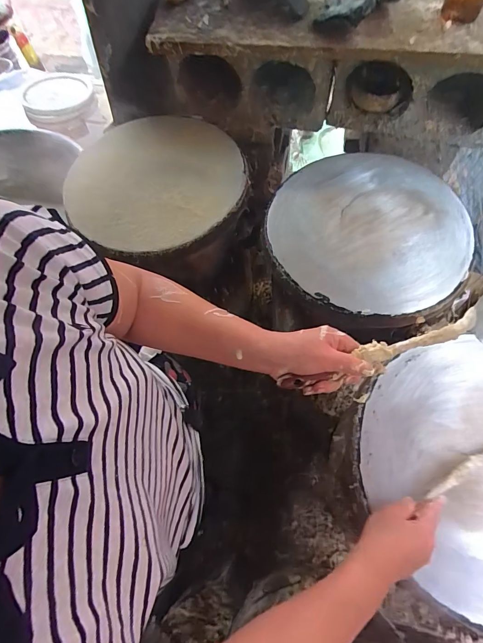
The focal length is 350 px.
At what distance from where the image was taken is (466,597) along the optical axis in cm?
41.8

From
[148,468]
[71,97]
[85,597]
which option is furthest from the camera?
[71,97]

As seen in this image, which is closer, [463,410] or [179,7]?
[463,410]

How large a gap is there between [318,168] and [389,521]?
63.4 centimetres

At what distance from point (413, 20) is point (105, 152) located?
2.223ft

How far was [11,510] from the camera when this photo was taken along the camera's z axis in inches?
7.14

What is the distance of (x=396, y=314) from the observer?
22.58 inches

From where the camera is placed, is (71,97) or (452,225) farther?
(71,97)

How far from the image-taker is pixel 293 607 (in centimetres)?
34.2

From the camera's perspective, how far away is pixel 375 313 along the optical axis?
0.58 meters

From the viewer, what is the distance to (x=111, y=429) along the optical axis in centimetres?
27.8

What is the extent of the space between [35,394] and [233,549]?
1227mm

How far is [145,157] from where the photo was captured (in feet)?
2.41

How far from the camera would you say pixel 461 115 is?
2.450ft

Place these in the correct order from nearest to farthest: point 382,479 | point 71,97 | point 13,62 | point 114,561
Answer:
point 114,561 → point 382,479 → point 71,97 → point 13,62

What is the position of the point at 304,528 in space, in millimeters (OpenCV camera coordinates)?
(160, 523, 888)

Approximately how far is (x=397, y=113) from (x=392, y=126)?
0.03m

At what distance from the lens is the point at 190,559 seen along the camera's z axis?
1199 mm

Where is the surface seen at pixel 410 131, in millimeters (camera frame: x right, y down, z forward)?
(390, -437, 783)

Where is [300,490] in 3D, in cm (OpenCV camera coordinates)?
(21.1, 60.5, 125.9)

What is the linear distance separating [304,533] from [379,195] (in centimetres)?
81.6

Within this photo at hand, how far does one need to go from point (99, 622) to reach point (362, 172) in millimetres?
755

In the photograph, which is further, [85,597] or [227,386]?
[227,386]
